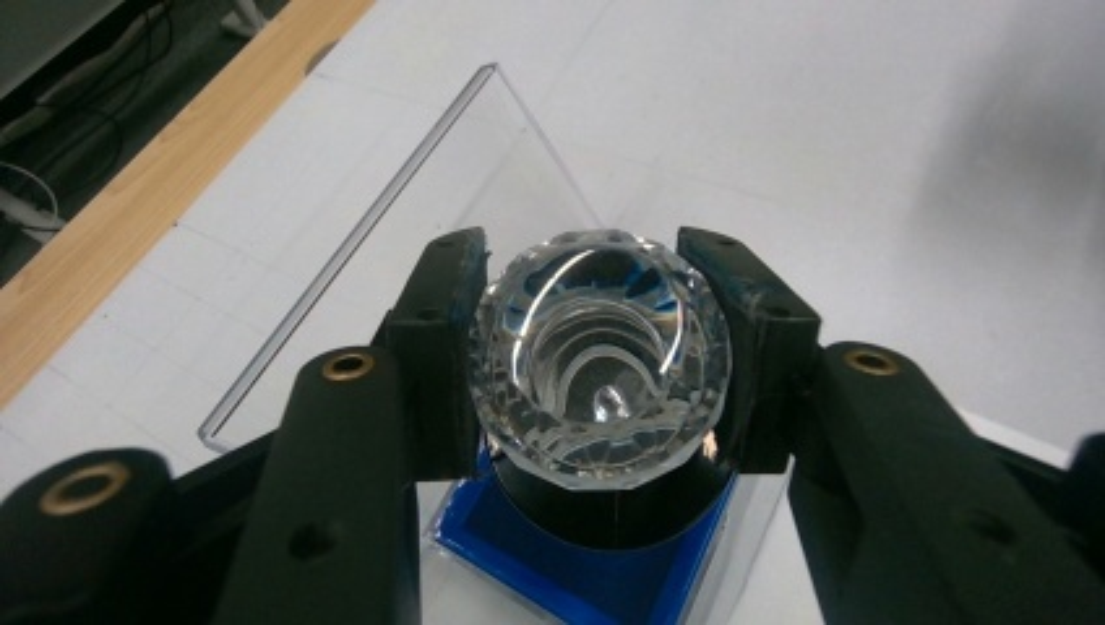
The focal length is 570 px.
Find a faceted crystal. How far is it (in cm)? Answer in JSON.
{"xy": [600, 332], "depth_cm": 9.9}
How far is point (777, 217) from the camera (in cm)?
24.3
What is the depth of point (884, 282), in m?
0.221
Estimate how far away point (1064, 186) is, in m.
0.228
